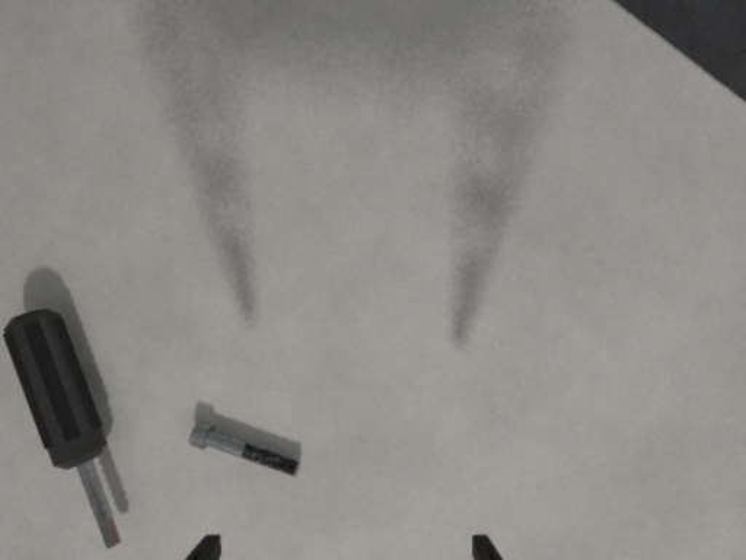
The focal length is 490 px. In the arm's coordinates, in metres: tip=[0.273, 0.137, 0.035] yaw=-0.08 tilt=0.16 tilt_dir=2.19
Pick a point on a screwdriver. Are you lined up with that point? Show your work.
Screwdriver: pixel (61, 404)
Going straight down, the gripper lands at: (370, 466)
Offset right in the image: about -0.109 m
Offset up in the image: about 0.026 m
Image right, in the arm's axes = (cos(yaw), sin(yaw)) = (cos(-0.08), sin(-0.08)) = (0.997, -0.080)
Image up, in the arm's axes = (-sin(yaw), cos(yaw)) = (0.080, 0.997)
Move = offset right * image right + offset up * image up = -0.109 * (0.997, -0.080) + 0.026 * (0.080, 0.997) = (-0.107, 0.035) m
Target = tip + move = (0.273, 0.137) + (-0.107, 0.035) = (0.166, 0.172) m
Distance to move = sqrt((-0.107)^2 + 0.035^2) = 0.113 m
Lined up (within 0.02 m)? 0.113 >= 0.02, so no
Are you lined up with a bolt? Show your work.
Bolt: pixel (241, 449)
Going straight down, the gripper lands at: (370, 466)
Offset right in the image: about -0.047 m
Offset up in the image: about 0.008 m
Image right, in the arm's axes = (cos(yaw), sin(yaw)) = (cos(-0.08), sin(-0.08)) = (0.997, -0.080)
Image up, in the arm's axes = (-sin(yaw), cos(yaw)) = (0.080, 0.997)
Move = offset right * image right + offset up * image up = -0.047 * (0.997, -0.080) + 0.008 * (0.080, 0.997) = (-0.046, 0.012) m
Target = tip + move = (0.273, 0.137) + (-0.046, 0.012) = (0.227, 0.149) m
Distance to move = sqrt((-0.046)^2 + 0.012^2) = 0.048 m
Lined up (within 0.02 m)? 0.048 >= 0.02, so no
